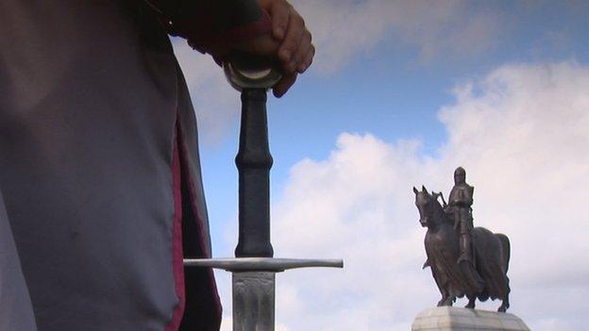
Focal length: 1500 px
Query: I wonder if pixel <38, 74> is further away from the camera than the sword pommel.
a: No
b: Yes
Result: a
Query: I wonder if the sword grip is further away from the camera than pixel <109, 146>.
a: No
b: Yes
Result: b
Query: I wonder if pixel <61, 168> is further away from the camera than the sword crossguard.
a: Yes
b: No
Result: b
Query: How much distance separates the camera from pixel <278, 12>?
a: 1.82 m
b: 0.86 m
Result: a
